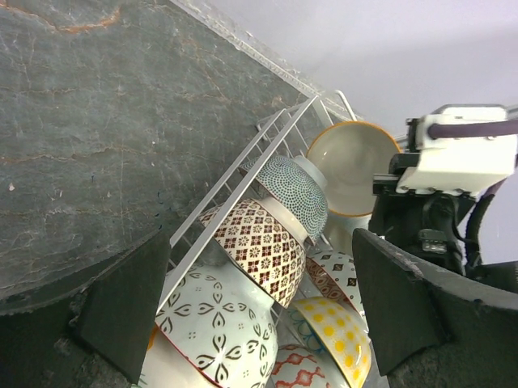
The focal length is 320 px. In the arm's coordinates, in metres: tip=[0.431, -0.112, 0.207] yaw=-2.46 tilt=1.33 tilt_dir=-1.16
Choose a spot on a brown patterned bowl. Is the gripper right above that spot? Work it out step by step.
Brown patterned bowl: pixel (266, 259)
Spot straight below the gripper: (96, 264)
Gap right in the picture: about 0.075 m
Gap up in the picture: about 0.001 m
Picture right, in the arm's axes = (cos(yaw), sin(yaw)) = (cos(-2.46), sin(-2.46)) = (-0.777, -0.630)
Picture up, in the arm's axes = (-sin(yaw), cos(yaw)) = (0.630, -0.777)
Move = gap right * picture right + gap up * picture up = 0.075 * (-0.777, -0.630) + 0.001 * (0.630, -0.777) = (-0.058, -0.048) m
New position = tip + move = (0.431, -0.112) + (-0.058, -0.048) = (0.373, -0.160) m
Distance to move = sqrt((-0.058)^2 + (-0.048)^2) = 0.075 m
Lined up (within 0.02 m)? 0.075 >= 0.02, so no
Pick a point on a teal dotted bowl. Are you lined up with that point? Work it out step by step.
Teal dotted bowl: pixel (293, 190)
Spot straight below the gripper: (96, 264)
Gap right in the picture: about 0.113 m
Gap up in the picture: about 0.067 m
Picture right, in the arm's axes = (cos(yaw), sin(yaw)) = (cos(-2.46), sin(-2.46)) = (-0.777, -0.630)
Picture up, in the arm's axes = (-sin(yaw), cos(yaw)) = (0.630, -0.777)
Move = gap right * picture right + gap up * picture up = 0.113 * (-0.777, -0.630) + 0.067 * (0.630, -0.777) = (-0.046, -0.123) m
New position = tip + move = (0.431, -0.112) + (-0.046, -0.123) = (0.385, -0.235) m
Distance to move = sqrt((-0.046)^2 + (-0.123)^2) = 0.131 m
Lined up (within 0.02 m)? 0.131 >= 0.02, so no
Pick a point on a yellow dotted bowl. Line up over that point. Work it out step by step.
Yellow dotted bowl: pixel (335, 343)
Spot straight below the gripper: (96, 264)
Gap right in the picture: about 0.181 m
Gap up in the picture: about -0.069 m
Picture right, in the arm's axes = (cos(yaw), sin(yaw)) = (cos(-2.46), sin(-2.46)) = (-0.777, -0.630)
Picture up, in the arm's axes = (-sin(yaw), cos(yaw)) = (0.630, -0.777)
Move = gap right * picture right + gap up * picture up = 0.181 * (-0.777, -0.630) + (-0.069) * (0.630, -0.777) = (-0.184, -0.060) m
New position = tip + move = (0.431, -0.112) + (-0.184, -0.060) = (0.247, -0.172) m
Distance to move = sqrt((-0.184)^2 + (-0.060)^2) = 0.194 m
Lined up to begin with (within 0.02 m)? 0.194 >= 0.02, so no
